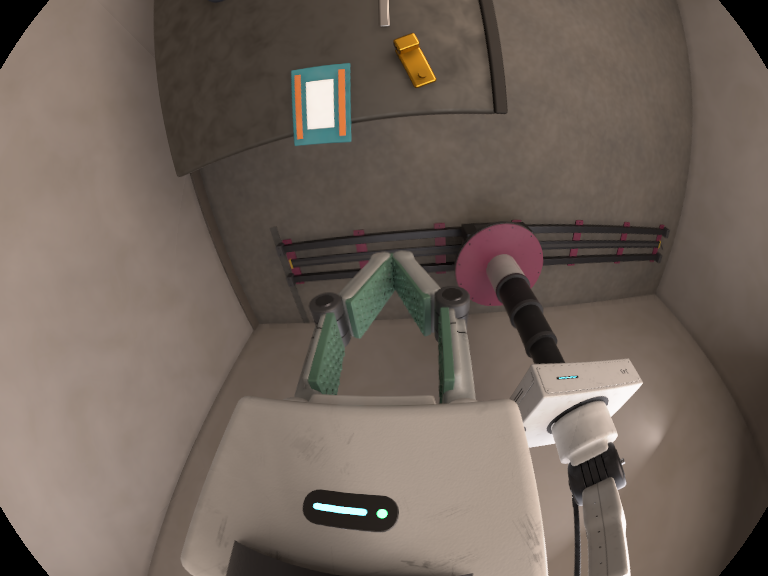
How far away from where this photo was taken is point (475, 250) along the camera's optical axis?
1188 mm

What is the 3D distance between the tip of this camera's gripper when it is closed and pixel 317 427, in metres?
0.112

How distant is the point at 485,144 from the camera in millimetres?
1129

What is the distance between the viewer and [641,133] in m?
0.877

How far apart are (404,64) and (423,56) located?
0.043m

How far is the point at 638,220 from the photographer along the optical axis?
1.193 m

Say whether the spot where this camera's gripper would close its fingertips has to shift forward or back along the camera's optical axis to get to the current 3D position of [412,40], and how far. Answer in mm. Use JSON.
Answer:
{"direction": "forward", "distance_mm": 182}

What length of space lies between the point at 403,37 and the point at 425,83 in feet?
0.354

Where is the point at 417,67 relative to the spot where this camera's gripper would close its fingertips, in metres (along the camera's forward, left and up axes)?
(0.238, -0.060, 0.427)

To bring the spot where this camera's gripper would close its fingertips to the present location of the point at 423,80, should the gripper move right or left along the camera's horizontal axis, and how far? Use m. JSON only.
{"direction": "right", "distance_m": 0.073}

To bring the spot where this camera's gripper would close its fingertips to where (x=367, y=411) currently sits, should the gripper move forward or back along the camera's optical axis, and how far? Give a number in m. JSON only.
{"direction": "back", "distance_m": 0.099}

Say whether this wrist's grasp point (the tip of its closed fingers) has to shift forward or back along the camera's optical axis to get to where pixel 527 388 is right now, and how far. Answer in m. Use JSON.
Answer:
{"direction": "forward", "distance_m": 0.379}

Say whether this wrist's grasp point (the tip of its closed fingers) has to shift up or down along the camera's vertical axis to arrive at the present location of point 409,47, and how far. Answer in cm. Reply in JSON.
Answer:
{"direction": "up", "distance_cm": 44.0}

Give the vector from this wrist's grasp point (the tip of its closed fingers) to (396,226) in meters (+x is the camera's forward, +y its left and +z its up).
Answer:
(1.267, -0.063, 0.328)

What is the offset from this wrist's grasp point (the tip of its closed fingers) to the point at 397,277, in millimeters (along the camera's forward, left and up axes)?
(-9, -2, -1)

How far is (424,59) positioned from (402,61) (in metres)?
0.044

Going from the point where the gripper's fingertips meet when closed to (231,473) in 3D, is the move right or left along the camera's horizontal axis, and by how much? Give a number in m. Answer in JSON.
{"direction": "left", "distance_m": 0.041}

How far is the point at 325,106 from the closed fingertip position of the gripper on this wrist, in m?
0.493

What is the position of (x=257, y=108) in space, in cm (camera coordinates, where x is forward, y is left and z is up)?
(46.1, 28.7, 40.8)

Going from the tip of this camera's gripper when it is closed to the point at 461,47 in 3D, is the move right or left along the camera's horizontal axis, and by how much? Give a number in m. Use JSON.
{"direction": "right", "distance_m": 0.152}
